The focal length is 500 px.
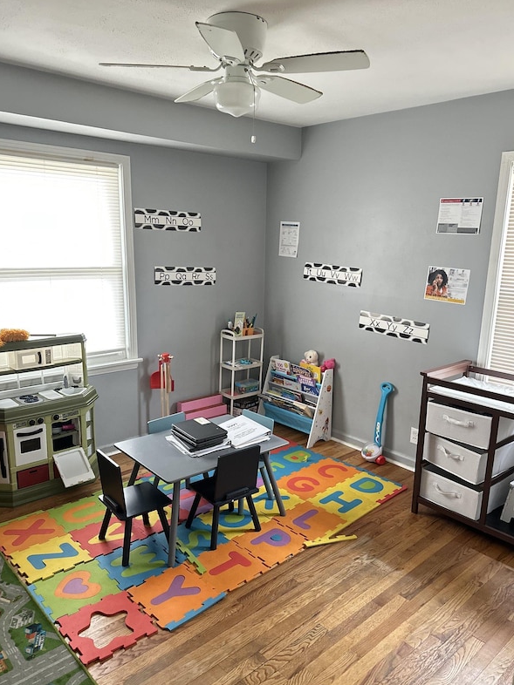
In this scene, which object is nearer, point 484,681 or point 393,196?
point 484,681

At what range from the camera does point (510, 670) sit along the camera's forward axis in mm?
2100

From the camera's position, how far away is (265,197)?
4.84m

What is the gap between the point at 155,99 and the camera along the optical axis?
351 centimetres

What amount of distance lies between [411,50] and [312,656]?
285 cm

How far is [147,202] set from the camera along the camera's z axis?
13.3ft

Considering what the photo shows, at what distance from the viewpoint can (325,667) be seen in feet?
6.92

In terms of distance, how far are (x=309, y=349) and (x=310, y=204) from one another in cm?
130

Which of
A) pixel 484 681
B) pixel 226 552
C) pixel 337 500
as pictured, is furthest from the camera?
pixel 337 500

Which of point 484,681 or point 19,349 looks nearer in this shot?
point 484,681

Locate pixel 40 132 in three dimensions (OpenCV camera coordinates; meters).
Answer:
(-1.45, -1.42, 3.44)

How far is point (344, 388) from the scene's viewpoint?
4.37 meters

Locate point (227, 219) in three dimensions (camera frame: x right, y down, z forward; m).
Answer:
(-0.27, -1.11, 4.57)

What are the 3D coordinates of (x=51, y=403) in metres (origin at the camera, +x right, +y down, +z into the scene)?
(-1.37, 0.40, 3.35)

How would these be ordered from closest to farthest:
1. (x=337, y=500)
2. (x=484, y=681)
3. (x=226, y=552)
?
(x=484, y=681) → (x=226, y=552) → (x=337, y=500)

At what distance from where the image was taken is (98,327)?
13.0ft

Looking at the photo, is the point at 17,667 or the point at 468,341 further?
the point at 468,341

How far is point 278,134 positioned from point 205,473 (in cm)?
289

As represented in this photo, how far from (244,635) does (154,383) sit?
234cm

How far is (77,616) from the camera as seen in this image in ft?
7.70

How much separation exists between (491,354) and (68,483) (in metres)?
2.99

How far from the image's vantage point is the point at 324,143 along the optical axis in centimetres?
425

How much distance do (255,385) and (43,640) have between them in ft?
9.54
